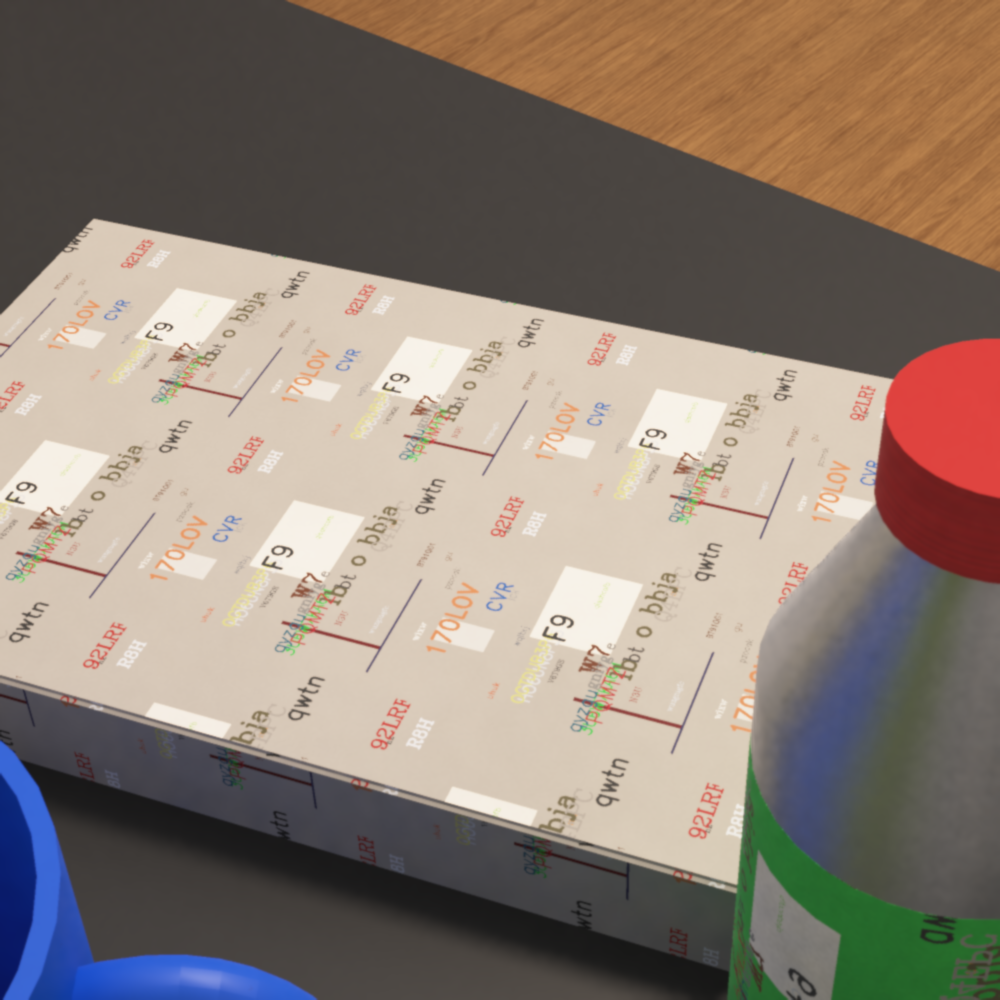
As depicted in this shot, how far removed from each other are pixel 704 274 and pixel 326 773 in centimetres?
20.8

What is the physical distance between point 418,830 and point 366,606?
51mm

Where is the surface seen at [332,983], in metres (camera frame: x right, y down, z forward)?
(-0.030, 0.087, 0.341)

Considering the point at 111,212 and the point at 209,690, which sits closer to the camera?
the point at 209,690

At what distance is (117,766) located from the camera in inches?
14.63

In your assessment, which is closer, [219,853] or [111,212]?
[219,853]

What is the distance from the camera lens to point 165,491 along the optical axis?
0.41 m

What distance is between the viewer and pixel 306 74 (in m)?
0.59

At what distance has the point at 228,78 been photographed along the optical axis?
23.20 inches

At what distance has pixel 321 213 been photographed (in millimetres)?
531

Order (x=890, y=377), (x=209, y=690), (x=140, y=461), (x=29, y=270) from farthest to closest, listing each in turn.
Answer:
(x=29, y=270) → (x=890, y=377) → (x=140, y=461) → (x=209, y=690)

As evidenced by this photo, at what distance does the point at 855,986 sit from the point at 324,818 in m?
0.13

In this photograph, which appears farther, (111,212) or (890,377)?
(111,212)

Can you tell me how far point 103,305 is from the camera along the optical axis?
0.46m

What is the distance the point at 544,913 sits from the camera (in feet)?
1.15

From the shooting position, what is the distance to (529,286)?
0.50 metres

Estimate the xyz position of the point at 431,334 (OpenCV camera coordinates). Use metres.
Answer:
(-0.016, -0.039, 0.446)

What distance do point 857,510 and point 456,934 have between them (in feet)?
0.40

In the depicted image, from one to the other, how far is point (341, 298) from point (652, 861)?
0.18m

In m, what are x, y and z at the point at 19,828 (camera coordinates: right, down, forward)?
(-0.067, 0.046, 0.264)

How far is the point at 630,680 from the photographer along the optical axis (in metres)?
0.36

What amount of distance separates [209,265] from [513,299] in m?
0.08

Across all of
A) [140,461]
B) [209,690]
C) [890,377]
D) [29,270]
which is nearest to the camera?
[209,690]
